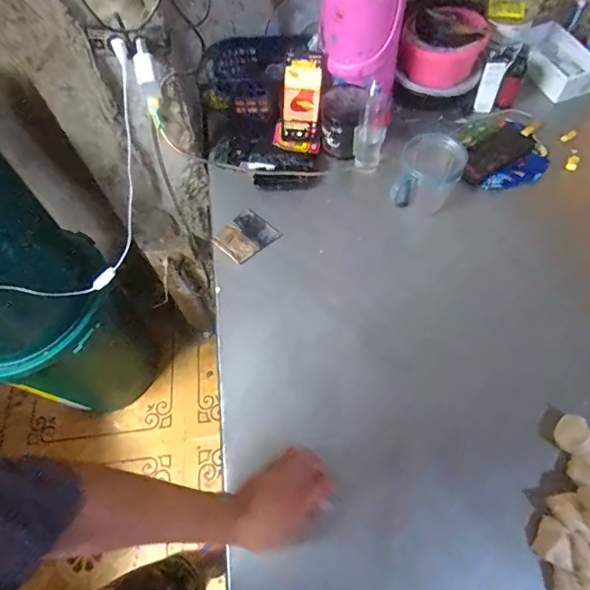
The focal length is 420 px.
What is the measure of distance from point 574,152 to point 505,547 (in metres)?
0.77

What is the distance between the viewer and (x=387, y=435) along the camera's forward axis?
61.1 cm

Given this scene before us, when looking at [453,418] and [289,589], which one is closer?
[289,589]

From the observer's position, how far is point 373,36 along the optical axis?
0.76m

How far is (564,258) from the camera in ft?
2.82

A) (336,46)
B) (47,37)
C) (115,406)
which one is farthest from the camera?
(115,406)

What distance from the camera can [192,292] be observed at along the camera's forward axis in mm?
1328

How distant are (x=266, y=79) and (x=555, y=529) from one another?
0.93 metres

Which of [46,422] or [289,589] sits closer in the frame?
[289,589]

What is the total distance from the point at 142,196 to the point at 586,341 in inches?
38.37

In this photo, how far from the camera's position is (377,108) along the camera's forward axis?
2.494ft

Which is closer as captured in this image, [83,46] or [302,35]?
[83,46]

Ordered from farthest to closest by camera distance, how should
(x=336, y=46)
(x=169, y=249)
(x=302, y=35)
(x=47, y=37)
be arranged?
(x=169, y=249) → (x=302, y=35) → (x=336, y=46) → (x=47, y=37)

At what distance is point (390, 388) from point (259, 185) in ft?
1.56

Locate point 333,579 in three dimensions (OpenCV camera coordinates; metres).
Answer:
(0.050, 0.373, 0.550)

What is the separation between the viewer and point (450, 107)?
37.44 inches

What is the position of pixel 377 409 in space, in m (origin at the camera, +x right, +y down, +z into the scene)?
(0.124, 0.171, 0.627)

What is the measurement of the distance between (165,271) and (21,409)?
0.88 meters

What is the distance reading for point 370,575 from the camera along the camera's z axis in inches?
21.46

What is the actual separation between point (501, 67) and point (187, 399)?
136.9cm

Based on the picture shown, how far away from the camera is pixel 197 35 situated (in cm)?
74.4

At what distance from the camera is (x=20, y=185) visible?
2.801 feet

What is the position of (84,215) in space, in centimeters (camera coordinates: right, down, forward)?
(-71.5, -27.1, 142.4)
